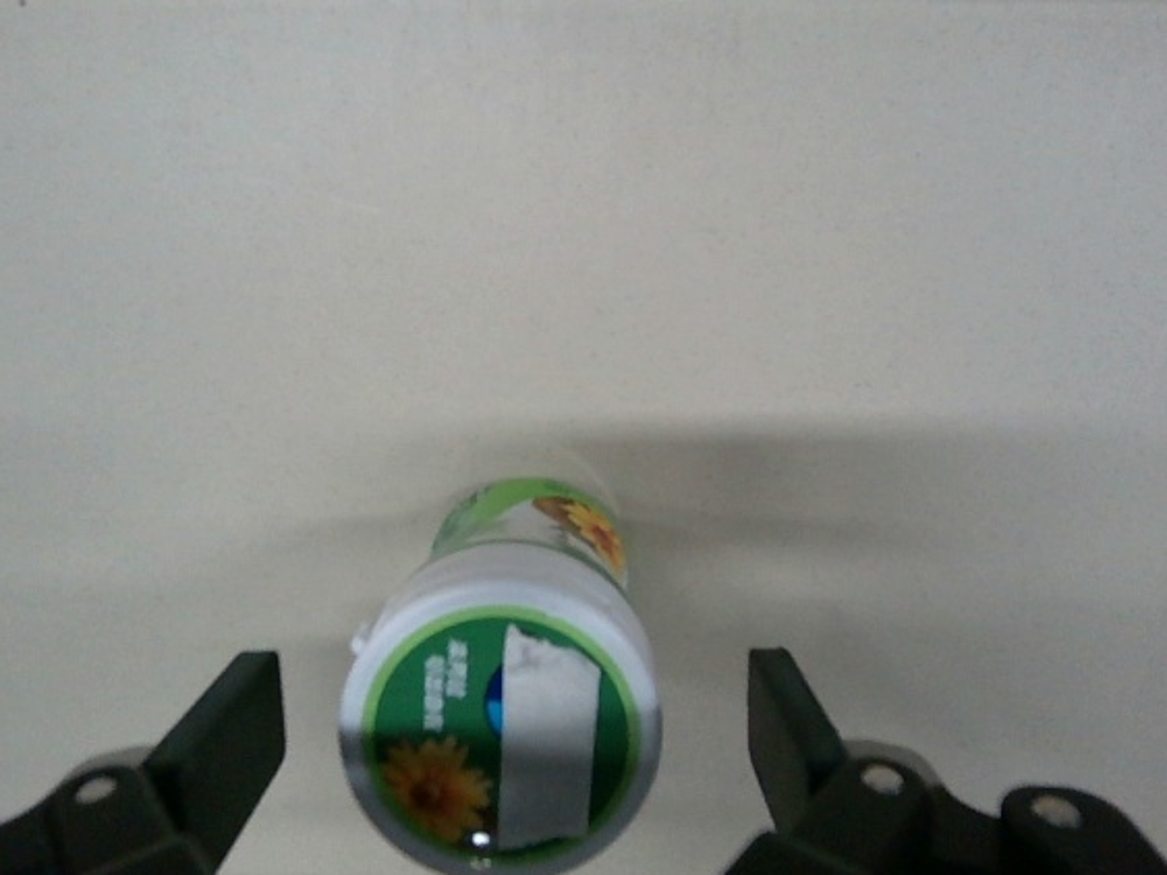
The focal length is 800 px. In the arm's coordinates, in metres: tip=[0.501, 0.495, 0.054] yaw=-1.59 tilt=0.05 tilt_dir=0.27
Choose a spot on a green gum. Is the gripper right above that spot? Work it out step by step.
Green gum: at (502, 714)
Where the gripper would land: (519, 657)
Gap right in the picture: about -0.001 m
Gap up in the picture: about 0.001 m
Picture right, in the arm's axes = (cos(yaw), sin(yaw)) = (cos(-1.59), sin(-1.59)) = (-0.019, -1.000)
Picture up, in the arm's axes = (-sin(yaw), cos(yaw)) = (1.000, -0.019)
Move = gap right * picture right + gap up * picture up = -0.001 * (-0.019, -1.000) + 0.001 * (1.000, -0.019) = (0.001, 0.001) m
Goal = tip + move = (0.501, 0.495) + (0.001, 0.001) = (0.502, 0.496) m
Distance to move = sqrt(0.001^2 + 0.001^2) = 0.001 m
Lined up (within 0.02 m)? 0.001 < 0.02, so yes
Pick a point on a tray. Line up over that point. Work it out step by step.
Tray: at (560, 154)
Where the gripper would land: (519, 657)
Gap right in the picture: about 0.008 m
Gap up in the picture: about 0.107 m
Picture right, in the arm's axes = (cos(yaw), sin(yaw)) = (cos(-1.59), sin(-1.59)) = (-0.019, -1.000)
Picture up, in the arm's axes = (-sin(yaw), cos(yaw)) = (1.000, -0.019)
Move = gap right * picture right + gap up * picture up = 0.008 * (-0.019, -1.000) + 0.107 * (1.000, -0.019) = (0.107, -0.010) m
Goal = tip + move = (0.501, 0.495) + (0.107, -0.010) = (0.608, 0.485) m
Distance to move = sqrt(0.107^2 + (-0.010)^2) = 0.107 m
Lined up already (within 0.02 m)? 0.107 >= 0.02, so no
